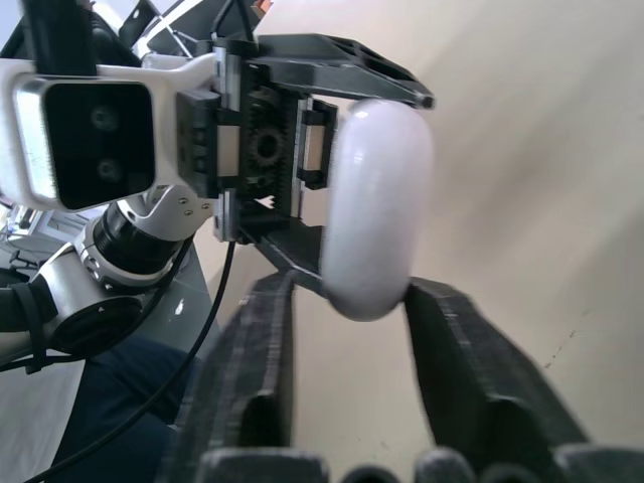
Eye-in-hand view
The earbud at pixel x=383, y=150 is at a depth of 0.078 m.
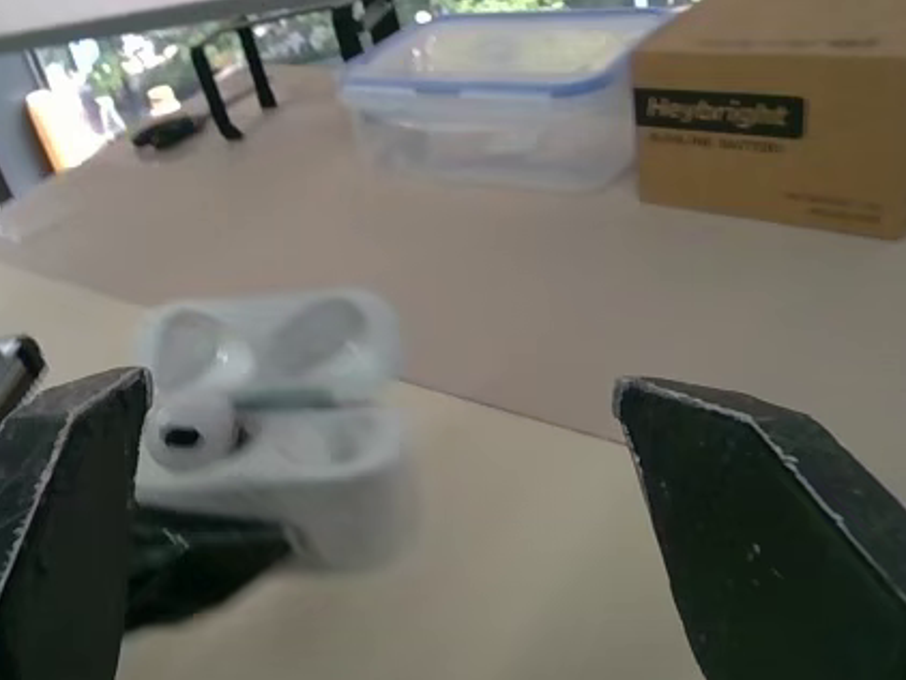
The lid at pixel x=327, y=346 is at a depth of 0.167 m.
